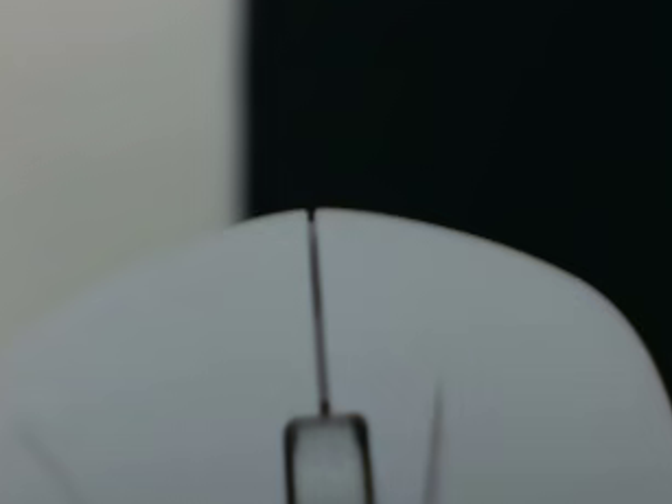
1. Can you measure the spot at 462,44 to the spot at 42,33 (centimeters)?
About 5.4 centimeters.
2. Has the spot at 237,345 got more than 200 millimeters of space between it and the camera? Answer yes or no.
No.
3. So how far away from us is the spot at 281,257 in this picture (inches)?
About 4.0 inches.
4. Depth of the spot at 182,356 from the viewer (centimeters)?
About 9.8 centimeters.
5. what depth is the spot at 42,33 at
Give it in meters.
About 0.163 meters.
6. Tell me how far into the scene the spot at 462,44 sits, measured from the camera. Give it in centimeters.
About 17.6 centimeters.
